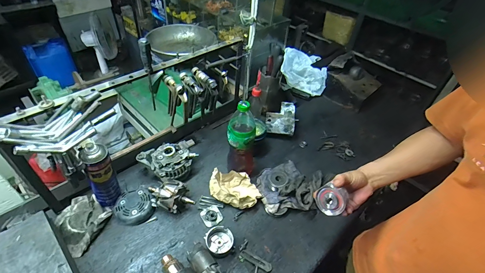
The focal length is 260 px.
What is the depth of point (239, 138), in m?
0.715
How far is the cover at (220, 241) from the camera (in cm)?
67.2
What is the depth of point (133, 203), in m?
0.705
